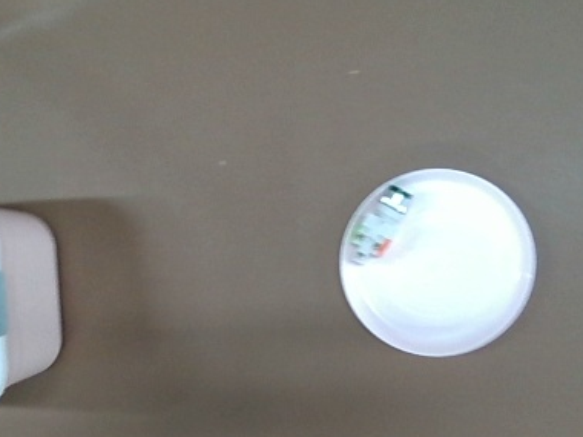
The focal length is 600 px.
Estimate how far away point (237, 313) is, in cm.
66.6
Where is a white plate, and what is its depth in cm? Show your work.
Pixel: (450, 284)
Opposite edges: (339, 262), (534, 262)
Apparent span = 534 - 339 = 195 px
Physical span ≈ 18.7 cm
Distance = focal length * physical span / apparent span = 600 * 18.7 / 195 = 57.5 cm
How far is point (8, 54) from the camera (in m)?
0.72
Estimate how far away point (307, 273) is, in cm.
63.8
